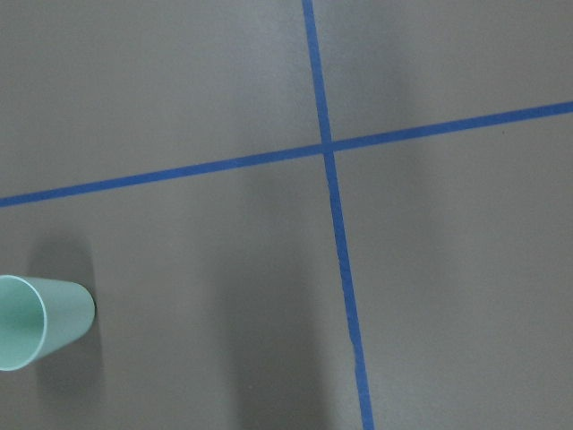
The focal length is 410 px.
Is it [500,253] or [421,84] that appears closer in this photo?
[500,253]

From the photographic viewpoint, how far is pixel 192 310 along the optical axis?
1.340 ft

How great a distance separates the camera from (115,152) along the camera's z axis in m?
0.438

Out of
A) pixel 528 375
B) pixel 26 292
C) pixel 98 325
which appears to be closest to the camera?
pixel 528 375

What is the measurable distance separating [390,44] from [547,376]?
33.3 cm

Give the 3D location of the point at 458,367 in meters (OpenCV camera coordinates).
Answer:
(0.153, 0.137, 0.366)

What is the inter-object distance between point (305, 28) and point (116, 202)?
26.5 centimetres

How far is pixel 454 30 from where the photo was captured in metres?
0.394

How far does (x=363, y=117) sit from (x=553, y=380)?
0.939 feet

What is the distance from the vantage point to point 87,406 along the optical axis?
1.363ft

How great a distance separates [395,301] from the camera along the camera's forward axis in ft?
1.245

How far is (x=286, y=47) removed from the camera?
0.419m

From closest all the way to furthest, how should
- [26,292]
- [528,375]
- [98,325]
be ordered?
[528,375], [26,292], [98,325]

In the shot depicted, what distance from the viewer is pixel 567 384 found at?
0.351 metres

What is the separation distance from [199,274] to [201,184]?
0.298ft

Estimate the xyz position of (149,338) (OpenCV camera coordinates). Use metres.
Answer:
(-0.137, 0.125, 0.413)

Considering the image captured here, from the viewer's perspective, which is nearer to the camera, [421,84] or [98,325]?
[421,84]

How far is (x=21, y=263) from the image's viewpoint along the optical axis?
0.442 meters

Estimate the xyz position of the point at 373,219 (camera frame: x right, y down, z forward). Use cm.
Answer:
(8.2, 0.6, 38.9)

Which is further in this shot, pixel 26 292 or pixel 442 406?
pixel 26 292

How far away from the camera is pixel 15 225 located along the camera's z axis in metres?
0.448

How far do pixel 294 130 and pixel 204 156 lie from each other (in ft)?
0.312

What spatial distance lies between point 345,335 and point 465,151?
0.667 ft
